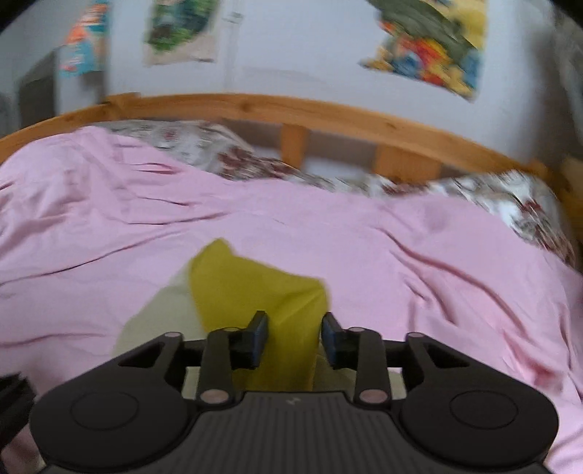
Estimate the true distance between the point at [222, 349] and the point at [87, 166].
~44.6 cm

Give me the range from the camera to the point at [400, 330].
~24.5 cm

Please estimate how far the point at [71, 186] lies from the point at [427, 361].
~48.5 cm

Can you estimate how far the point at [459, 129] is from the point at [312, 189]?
~32.6 cm

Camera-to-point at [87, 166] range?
~33.4 cm

